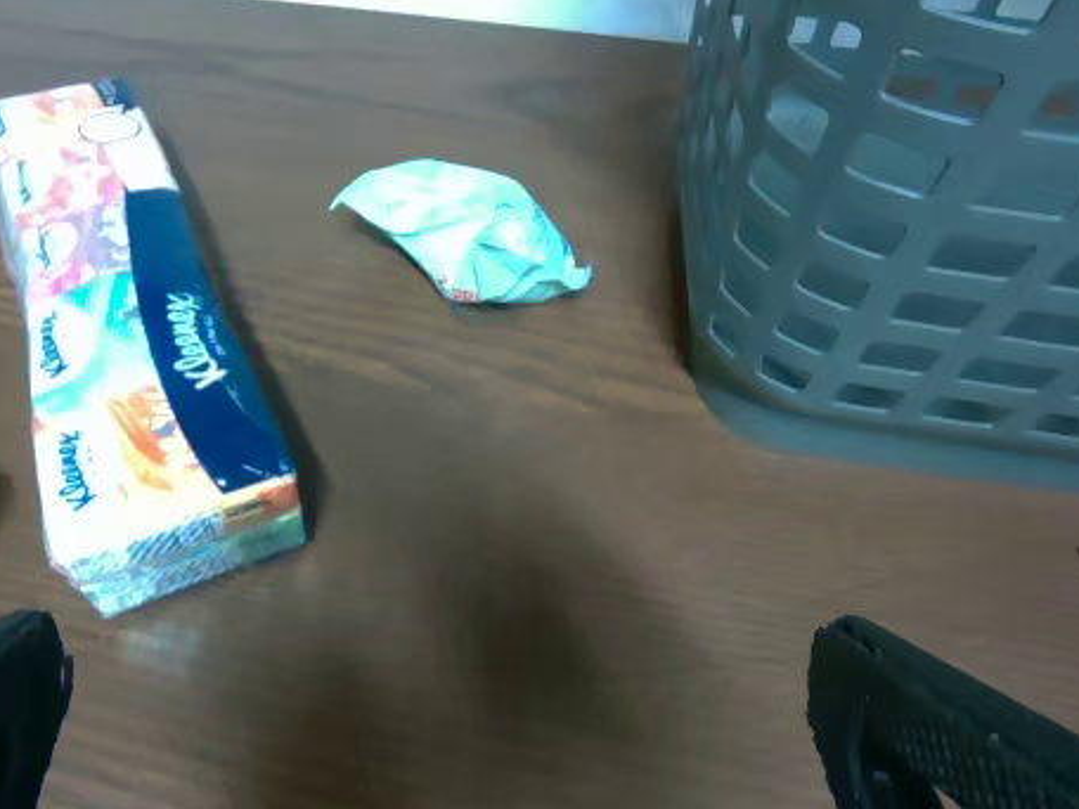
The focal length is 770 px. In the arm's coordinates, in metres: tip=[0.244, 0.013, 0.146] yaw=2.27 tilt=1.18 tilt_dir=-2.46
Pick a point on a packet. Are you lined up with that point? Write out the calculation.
Packet: pixel (164, 464)
Going straight down, the gripper lands: below the picture
Error right in the picture ≈ -0.079 m
Error up in the picture ≈ 0.099 m
Picture right, in the arm's axes = (cos(yaw), sin(yaw)) = (cos(2.27), sin(2.27)) = (-0.644, 0.765)
Picture up, in the arm's axes = (-sin(yaw), cos(yaw)) = (-0.765, -0.644)
Move = error right * picture right + error up * picture up = -0.079 * (-0.644, 0.765) + 0.099 * (-0.765, -0.644) = (-0.025, -0.124) m
Goal = tip + move = (0.244, 0.013) + (-0.025, -0.124) = (0.219, -0.111) m
Distance to move = sqrt((-0.025)^2 + (-0.124)^2) = 0.126 m
Lined up (within 0.02 m)? 0.126 >= 0.02, so no
